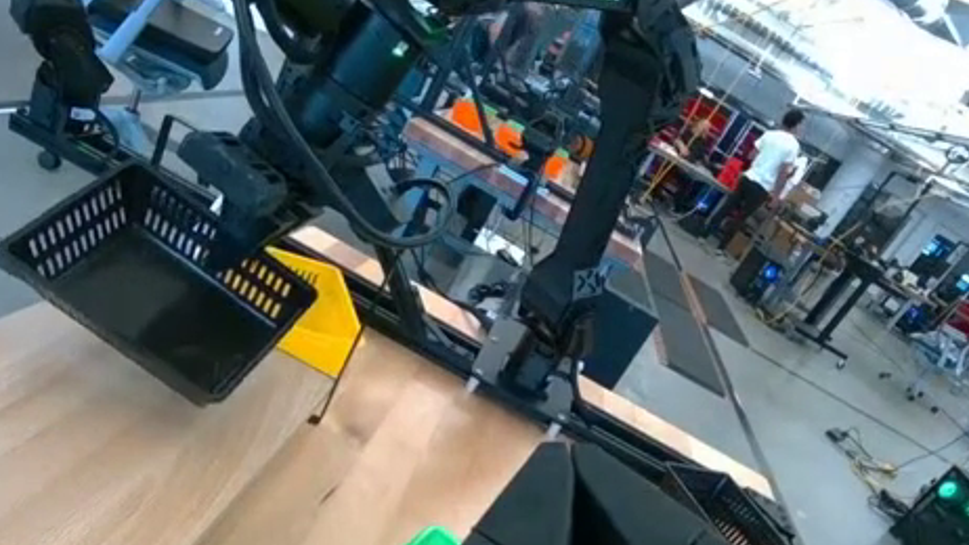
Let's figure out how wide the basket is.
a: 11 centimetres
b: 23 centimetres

a

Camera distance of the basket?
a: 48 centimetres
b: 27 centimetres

a

